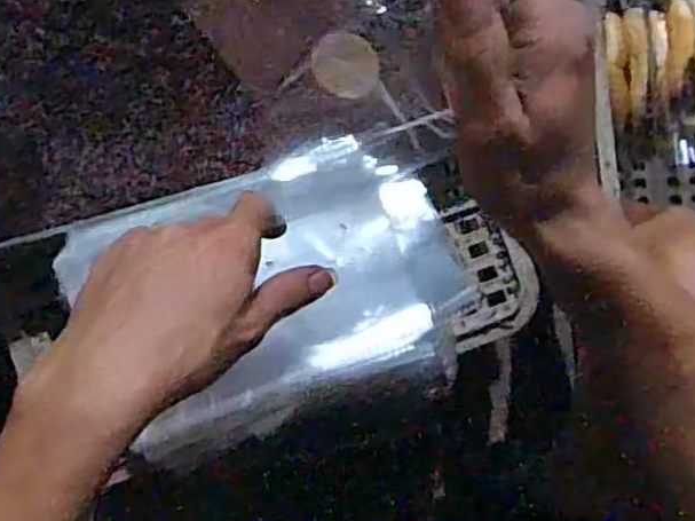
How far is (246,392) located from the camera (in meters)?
0.481

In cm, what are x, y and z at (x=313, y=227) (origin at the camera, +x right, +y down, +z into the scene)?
(-2.4, -2.3, 50.8)

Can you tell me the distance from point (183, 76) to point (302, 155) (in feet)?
0.401

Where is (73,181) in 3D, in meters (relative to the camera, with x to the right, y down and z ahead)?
(-0.207, -0.060, 0.557)

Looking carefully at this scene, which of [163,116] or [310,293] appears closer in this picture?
[310,293]

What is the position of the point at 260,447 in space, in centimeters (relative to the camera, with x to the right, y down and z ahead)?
(-5.6, 12.1, 47.0)

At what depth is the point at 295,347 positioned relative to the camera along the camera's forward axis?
49.5 cm

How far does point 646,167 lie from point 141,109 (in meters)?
0.555

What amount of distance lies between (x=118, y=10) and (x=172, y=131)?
9.4cm

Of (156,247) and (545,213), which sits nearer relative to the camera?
(545,213)

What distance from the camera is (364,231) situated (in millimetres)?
512

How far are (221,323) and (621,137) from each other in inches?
24.33

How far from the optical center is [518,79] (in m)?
0.261

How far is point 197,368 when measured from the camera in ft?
1.024

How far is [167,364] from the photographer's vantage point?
0.304 meters

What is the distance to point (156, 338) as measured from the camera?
0.306 metres

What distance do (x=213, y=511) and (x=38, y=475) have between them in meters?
0.181

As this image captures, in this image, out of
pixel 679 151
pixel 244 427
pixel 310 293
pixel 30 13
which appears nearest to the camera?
pixel 310 293

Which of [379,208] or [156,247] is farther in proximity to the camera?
[379,208]

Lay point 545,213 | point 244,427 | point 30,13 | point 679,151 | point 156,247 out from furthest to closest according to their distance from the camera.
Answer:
point 679,151 > point 30,13 > point 244,427 > point 156,247 > point 545,213

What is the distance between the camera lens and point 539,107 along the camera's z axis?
0.869 ft

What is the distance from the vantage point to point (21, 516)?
0.928 ft

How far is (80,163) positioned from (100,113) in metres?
0.040
